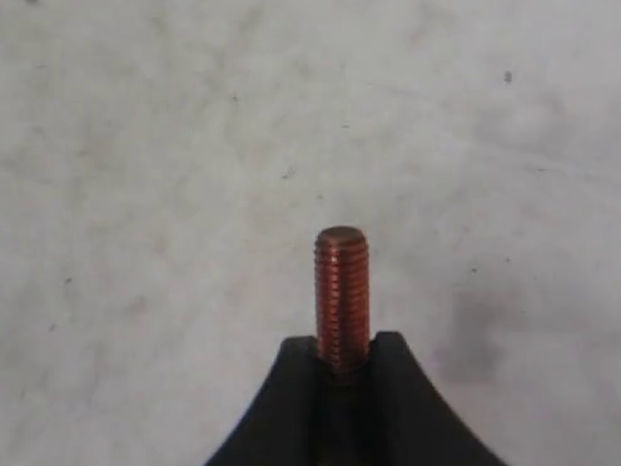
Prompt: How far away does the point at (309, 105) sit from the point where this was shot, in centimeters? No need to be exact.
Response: 16 centimeters

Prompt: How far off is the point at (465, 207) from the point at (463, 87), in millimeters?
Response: 31 millimeters

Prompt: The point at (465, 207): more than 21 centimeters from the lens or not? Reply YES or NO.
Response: NO

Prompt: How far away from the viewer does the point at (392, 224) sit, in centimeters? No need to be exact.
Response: 16 centimeters

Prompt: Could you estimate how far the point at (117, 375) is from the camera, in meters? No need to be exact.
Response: 0.18 meters

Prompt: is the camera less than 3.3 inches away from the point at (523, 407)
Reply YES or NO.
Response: NO

